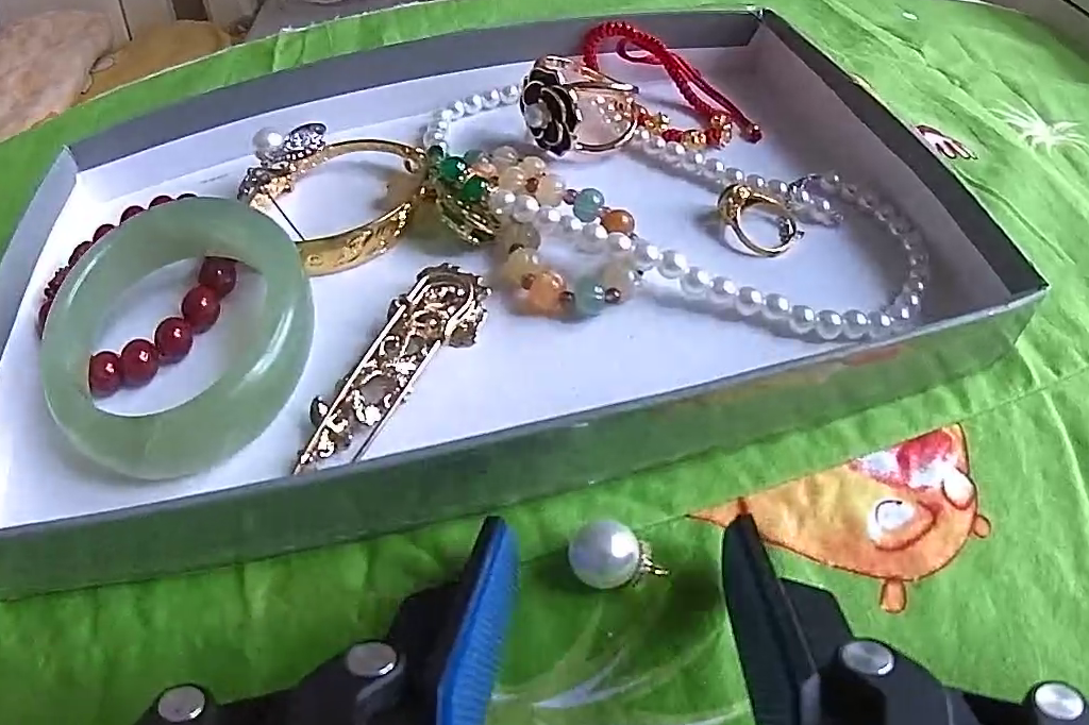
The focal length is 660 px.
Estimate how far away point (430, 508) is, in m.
0.12
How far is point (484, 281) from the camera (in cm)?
17.1
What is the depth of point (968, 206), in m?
0.16
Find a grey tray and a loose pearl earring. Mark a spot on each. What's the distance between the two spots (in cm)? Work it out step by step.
Grey tray: at (454, 485), depth ≈ 11.8 cm
Loose pearl earring: at (608, 554), depth ≈ 11.9 cm
Difference in the image plane ≈ 3.2 cm
Depth difference = 11.9 - 11.8 = 0.1 cm
Straight-line distance = √(difference in the image plane² + depth difference²) = √(3.2² + 0.1²) = 3.2 cm
